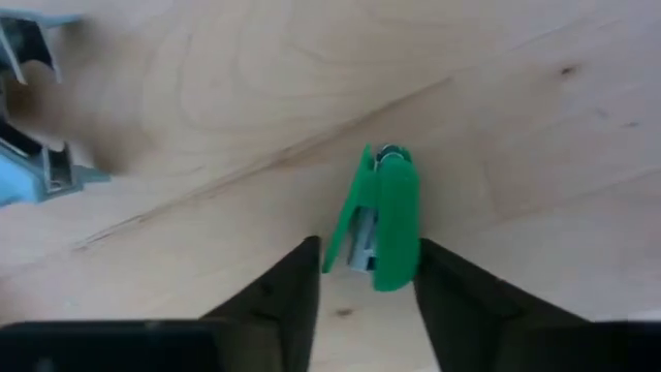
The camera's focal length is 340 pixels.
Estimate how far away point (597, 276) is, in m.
0.099
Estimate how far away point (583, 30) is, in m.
0.077
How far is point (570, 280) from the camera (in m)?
0.101
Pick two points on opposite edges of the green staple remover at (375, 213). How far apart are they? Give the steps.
Physical size ≈ 2.2 cm
Edges: (345, 203), (418, 228)
Apparent size = √((418 - 345)² + (228 - 203)²) = 77 px
